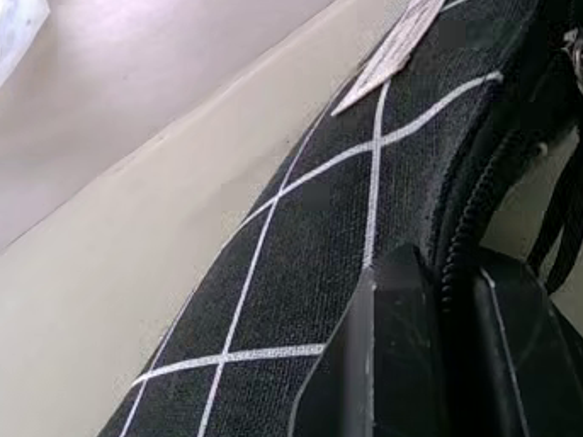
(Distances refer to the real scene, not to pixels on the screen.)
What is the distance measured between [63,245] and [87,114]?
0.272 feet

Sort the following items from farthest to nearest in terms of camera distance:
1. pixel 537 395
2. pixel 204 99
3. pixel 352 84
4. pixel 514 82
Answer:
1. pixel 204 99
2. pixel 352 84
3. pixel 514 82
4. pixel 537 395

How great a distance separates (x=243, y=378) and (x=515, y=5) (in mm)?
90

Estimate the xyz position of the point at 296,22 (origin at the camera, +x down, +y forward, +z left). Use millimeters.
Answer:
(-90, 311, -3)

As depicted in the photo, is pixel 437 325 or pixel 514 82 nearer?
pixel 437 325

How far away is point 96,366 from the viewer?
0.185m

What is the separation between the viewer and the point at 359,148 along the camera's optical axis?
0.144 m

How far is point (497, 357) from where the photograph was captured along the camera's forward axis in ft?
0.214

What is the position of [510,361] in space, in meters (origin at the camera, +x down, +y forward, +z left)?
(0.014, 0.064, -0.022)

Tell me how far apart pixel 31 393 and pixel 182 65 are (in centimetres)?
16.7

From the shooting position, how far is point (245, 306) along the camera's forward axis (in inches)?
5.77

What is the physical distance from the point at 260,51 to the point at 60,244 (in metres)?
0.123

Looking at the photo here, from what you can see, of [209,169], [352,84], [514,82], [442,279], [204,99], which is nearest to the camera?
[442,279]

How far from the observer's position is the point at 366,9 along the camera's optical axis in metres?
0.300

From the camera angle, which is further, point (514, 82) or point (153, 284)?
point (153, 284)

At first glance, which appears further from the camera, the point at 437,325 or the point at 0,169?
the point at 0,169

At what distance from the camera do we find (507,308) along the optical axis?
7.1cm

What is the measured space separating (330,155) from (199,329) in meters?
0.050

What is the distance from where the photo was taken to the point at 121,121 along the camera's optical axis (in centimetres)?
28.0

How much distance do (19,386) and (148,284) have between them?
0.043 metres

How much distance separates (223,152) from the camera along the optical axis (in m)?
0.245

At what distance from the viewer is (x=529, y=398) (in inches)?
2.38

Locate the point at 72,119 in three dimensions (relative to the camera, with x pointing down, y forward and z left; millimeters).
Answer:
(-41, 291, 89)
